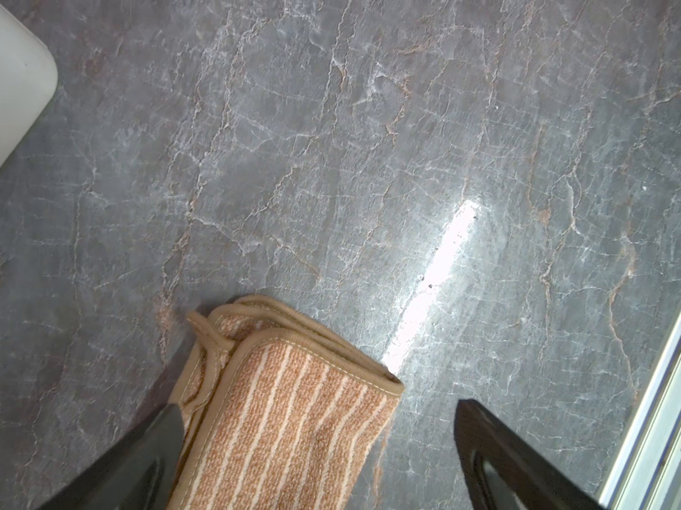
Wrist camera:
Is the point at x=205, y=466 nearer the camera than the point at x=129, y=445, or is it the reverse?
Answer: The point at x=129, y=445
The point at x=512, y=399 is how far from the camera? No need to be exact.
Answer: 9 inches
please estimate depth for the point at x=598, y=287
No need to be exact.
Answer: 10 inches
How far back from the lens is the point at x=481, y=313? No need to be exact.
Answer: 9 inches
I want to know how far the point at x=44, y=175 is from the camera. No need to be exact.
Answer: 6 inches
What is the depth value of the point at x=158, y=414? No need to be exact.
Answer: 3 inches
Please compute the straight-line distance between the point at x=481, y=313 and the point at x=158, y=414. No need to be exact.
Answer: 8 inches
